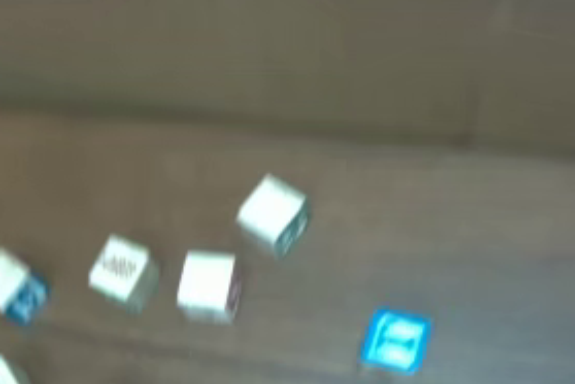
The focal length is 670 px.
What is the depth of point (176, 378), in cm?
40.7
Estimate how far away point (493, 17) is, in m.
0.330
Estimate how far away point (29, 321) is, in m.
0.444
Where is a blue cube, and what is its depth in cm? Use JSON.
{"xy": [400, 331], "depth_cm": 35.7}
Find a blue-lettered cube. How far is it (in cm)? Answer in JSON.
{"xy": [11, 288], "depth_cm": 42.0}
